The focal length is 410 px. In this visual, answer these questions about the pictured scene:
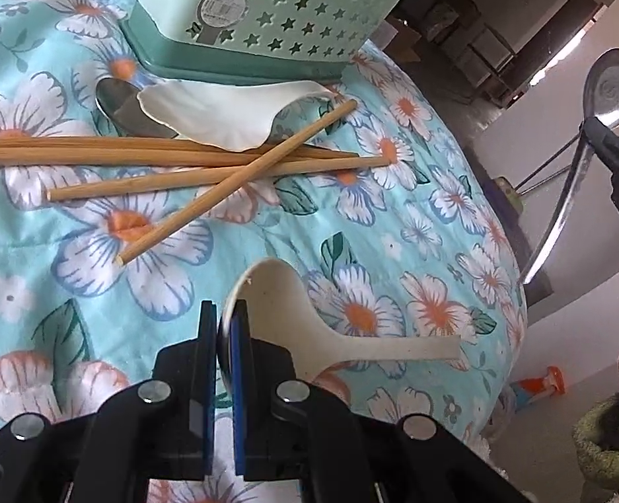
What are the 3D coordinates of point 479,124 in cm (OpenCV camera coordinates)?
(155.2, -105.6, 325.6)

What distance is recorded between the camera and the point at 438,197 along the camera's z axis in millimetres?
329

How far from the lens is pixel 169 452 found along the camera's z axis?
6.7cm

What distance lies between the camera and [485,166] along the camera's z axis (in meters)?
2.629

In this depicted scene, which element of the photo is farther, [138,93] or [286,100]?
[286,100]

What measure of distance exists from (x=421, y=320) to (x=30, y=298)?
0.208m

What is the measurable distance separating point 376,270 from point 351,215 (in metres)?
0.037

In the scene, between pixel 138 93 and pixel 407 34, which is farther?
pixel 407 34

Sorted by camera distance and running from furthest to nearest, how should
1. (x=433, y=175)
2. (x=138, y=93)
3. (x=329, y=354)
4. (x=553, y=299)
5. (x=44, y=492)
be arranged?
1. (x=553, y=299)
2. (x=433, y=175)
3. (x=138, y=93)
4. (x=329, y=354)
5. (x=44, y=492)

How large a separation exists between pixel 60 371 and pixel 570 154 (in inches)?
110.53

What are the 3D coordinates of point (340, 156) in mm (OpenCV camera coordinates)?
(22, -63, 268)

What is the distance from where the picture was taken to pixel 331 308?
202mm

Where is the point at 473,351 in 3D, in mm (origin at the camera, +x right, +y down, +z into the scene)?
(112, 67, 252)

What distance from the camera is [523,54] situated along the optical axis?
3987 millimetres

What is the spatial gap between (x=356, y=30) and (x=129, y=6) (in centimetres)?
16.3

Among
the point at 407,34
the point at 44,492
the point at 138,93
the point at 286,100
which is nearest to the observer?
the point at 44,492

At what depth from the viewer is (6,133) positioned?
126 mm

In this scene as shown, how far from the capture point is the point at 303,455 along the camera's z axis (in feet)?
0.234

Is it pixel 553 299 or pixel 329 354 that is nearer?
pixel 329 354

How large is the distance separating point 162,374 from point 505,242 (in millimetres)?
380

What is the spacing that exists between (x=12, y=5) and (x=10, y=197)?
0.396 ft

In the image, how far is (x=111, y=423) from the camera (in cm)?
6.5

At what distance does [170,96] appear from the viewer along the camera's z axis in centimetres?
19.9
